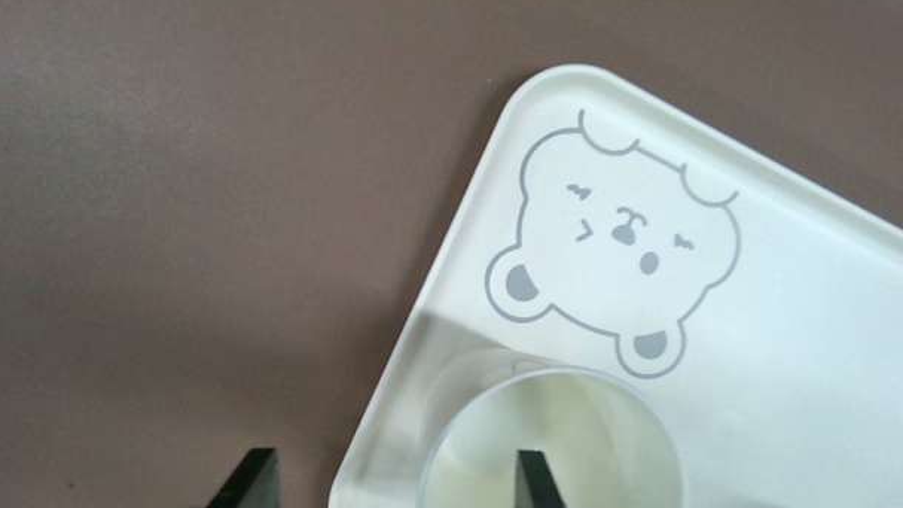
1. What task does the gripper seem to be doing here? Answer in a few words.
Gripping or releasing a white cup
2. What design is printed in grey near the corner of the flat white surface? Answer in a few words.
A winking cartoon bear
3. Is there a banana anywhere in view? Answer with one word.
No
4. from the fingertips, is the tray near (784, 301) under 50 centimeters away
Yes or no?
yes
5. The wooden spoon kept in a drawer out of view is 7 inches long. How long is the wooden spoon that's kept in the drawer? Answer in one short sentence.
The wooden spoon is 7 inches long.
